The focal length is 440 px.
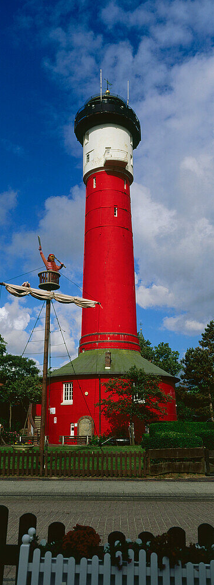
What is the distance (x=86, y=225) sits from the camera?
41453 mm

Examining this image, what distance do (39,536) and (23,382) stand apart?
38.7 m

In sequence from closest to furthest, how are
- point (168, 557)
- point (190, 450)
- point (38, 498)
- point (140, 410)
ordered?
point (168, 557)
point (38, 498)
point (190, 450)
point (140, 410)

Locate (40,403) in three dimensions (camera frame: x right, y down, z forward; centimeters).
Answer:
(-633, 1057, 4198)

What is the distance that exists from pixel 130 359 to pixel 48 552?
33.6 meters

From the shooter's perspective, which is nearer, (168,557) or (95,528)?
(168,557)

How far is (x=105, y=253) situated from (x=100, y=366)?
9.99 meters

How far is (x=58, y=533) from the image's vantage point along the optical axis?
3.63 m

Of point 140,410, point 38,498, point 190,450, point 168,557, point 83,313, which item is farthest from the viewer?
point 83,313

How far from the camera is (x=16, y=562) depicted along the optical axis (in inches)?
138

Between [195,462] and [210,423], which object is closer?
[195,462]

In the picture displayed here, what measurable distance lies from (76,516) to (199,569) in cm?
753

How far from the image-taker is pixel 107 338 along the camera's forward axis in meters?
37.6

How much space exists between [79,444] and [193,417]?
96.7 feet

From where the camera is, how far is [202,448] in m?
16.8

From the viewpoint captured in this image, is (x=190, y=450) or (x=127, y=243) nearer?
(x=190, y=450)

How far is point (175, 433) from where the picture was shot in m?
18.4

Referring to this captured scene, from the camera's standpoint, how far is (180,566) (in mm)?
3315

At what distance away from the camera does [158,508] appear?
1119cm

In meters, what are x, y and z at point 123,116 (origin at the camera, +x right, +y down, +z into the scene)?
(1.63, -17.06, 42.24)

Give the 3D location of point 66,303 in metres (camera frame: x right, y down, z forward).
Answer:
(-2.32, 0.61, 24.95)

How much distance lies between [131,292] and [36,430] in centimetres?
1511

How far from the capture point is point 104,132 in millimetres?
41882
